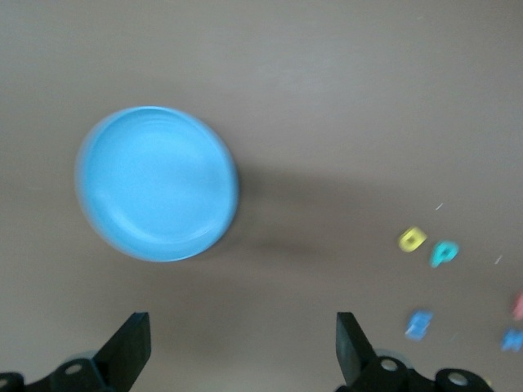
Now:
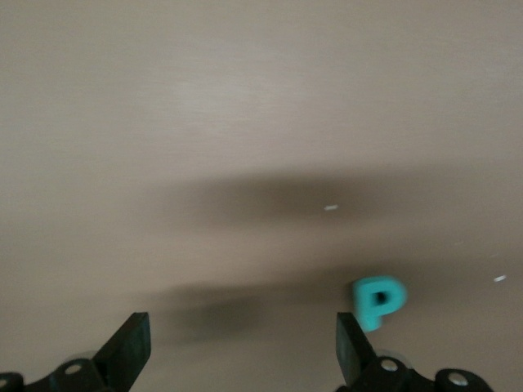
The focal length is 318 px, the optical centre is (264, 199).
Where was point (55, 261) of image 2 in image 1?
[303, 189]
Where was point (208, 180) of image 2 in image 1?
[390, 175]
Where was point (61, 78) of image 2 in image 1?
[345, 109]
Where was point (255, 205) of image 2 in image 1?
[406, 193]
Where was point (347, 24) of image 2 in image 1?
[478, 129]
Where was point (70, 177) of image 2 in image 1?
[329, 154]
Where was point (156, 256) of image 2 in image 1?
[352, 201]
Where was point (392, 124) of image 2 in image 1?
[479, 177]
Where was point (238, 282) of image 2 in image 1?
[383, 224]
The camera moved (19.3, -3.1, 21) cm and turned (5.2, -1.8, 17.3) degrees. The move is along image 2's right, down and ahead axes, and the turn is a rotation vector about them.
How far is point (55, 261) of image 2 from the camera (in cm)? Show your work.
Same point in image 1: (303, 189)
Lens distortion: small
Without the rotation = (303, 189) rotated by (-5.2, 1.8, -17.3) degrees = (313, 205)
Parallax in x = 313 - 55 = 258 px
Pixels from centre = 313 - 264 = 49 px
Depth = (focal length · move right - pixels from centre · move ahead) / parallax = (318 · 19.3 - 49 · 21) / 258 = (6137.4 - 1029) / 258 = 5108.4 / 258 = 19.8 cm
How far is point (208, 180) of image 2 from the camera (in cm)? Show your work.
Same point in image 1: (390, 175)
Lens distortion: small
Without the rotation = (390, 175) rotated by (-5.2, 1.8, -17.3) degrees = (392, 165)
Parallax in x = 392 - 208 = 184 px
Pixels from centre = 392 - 264 = 128 px
Depth = (focal length · move right - pixels from centre · move ahead) / parallax = (318 · 19.3 - 128 · 21) / 184 = (6137.4 - 2688) / 184 = 3449.4 / 184 = 18.7 cm
